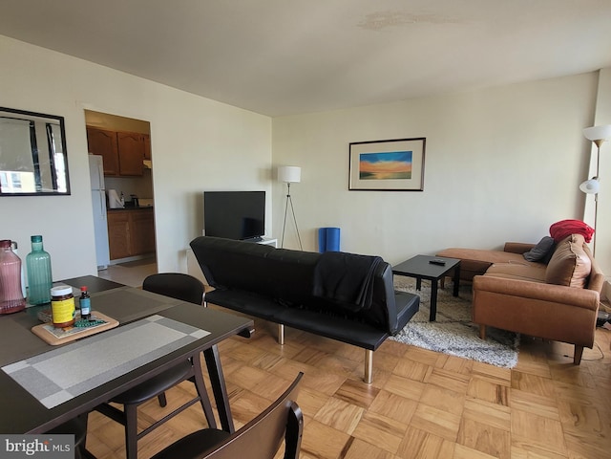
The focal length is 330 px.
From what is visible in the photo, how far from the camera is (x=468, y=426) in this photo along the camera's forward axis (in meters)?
1.77

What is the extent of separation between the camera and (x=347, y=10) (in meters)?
2.31

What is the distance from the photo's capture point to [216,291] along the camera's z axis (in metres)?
2.87

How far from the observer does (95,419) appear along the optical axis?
1819 millimetres

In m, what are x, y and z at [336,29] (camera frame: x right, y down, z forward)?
(0.25, -1.59, 2.58)

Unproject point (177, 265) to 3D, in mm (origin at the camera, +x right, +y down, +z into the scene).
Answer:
(-1741, 485, 4414)

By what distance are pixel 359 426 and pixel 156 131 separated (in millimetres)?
3784

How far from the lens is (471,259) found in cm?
382

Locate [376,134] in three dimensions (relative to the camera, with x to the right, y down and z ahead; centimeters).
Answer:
(108, -144, 493)

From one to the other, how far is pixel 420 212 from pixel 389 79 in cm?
188

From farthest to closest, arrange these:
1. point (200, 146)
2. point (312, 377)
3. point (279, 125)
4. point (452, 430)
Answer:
point (279, 125)
point (200, 146)
point (312, 377)
point (452, 430)

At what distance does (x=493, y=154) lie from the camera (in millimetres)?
4156

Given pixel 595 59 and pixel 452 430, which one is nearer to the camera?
pixel 452 430

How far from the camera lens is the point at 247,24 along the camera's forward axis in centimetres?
254

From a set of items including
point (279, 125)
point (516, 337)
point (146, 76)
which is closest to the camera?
point (516, 337)

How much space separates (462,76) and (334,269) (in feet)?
9.96

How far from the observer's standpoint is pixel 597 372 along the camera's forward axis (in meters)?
2.30

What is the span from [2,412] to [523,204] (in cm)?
479

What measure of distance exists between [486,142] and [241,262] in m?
3.55

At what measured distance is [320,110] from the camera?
17.4 ft

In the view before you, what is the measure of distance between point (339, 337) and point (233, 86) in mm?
3333

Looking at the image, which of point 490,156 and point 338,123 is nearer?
point 490,156

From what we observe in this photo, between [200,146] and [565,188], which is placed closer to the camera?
[565,188]
